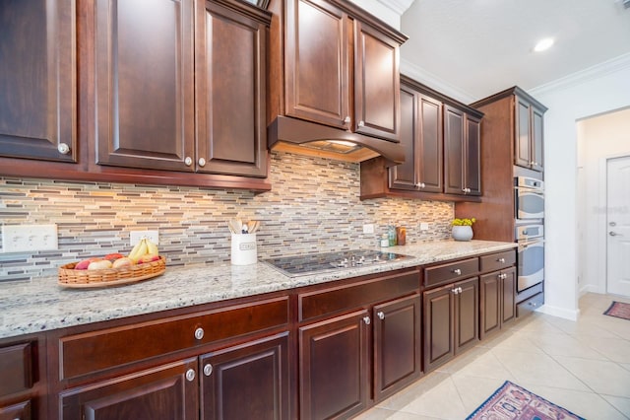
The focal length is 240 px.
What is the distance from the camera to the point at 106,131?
105 cm

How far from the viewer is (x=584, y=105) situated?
2.77 meters

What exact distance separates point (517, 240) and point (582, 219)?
2.33 metres

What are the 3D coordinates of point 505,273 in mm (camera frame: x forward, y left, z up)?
(2381, -1893, -631)

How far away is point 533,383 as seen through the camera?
1.75 metres

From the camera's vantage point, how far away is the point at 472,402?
61.7 inches

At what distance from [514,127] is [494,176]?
1.80ft

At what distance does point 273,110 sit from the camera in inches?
55.7

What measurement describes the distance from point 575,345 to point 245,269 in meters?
3.11

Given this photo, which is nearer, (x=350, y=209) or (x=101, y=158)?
(x=101, y=158)

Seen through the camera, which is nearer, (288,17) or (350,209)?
(288,17)

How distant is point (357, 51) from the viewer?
5.19ft

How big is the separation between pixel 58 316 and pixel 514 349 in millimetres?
3117

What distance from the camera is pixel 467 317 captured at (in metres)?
1.98

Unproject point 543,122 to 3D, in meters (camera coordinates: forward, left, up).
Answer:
(3.05, -2.92, 1.11)

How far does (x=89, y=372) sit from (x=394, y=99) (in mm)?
2133

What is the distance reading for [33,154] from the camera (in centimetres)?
93

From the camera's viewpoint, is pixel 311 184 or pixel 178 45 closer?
pixel 178 45

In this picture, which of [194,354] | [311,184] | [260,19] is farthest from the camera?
[311,184]

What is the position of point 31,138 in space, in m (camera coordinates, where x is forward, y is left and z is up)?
(0.93, 1.10, 0.28)

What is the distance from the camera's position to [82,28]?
1020 mm

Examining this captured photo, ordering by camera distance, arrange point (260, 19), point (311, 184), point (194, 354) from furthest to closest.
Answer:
1. point (311, 184)
2. point (260, 19)
3. point (194, 354)

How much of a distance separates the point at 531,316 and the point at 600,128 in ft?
10.4
